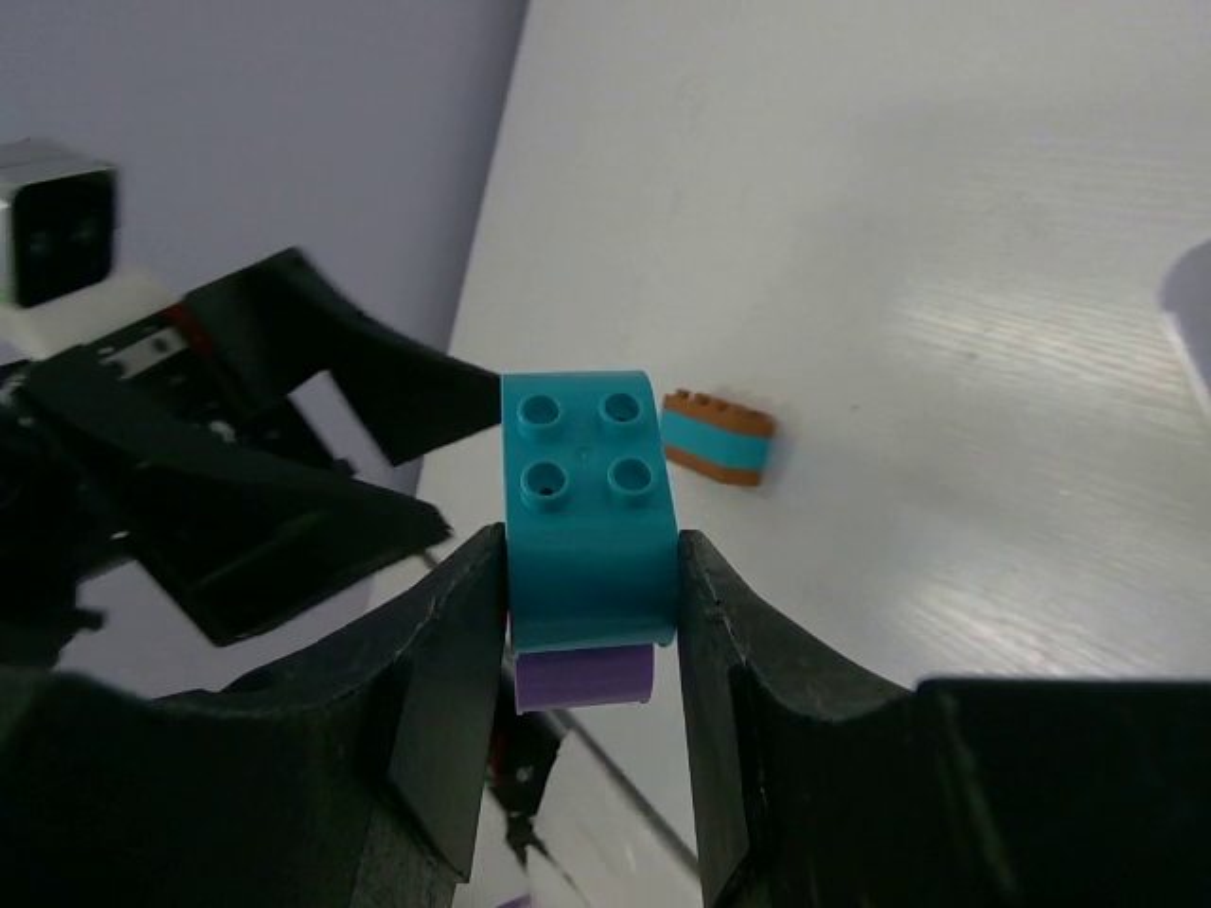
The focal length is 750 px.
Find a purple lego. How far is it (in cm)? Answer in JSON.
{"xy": [561, 680], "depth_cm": 15.8}
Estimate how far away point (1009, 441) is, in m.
0.313
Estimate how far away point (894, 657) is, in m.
0.345
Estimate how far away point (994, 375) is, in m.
0.320
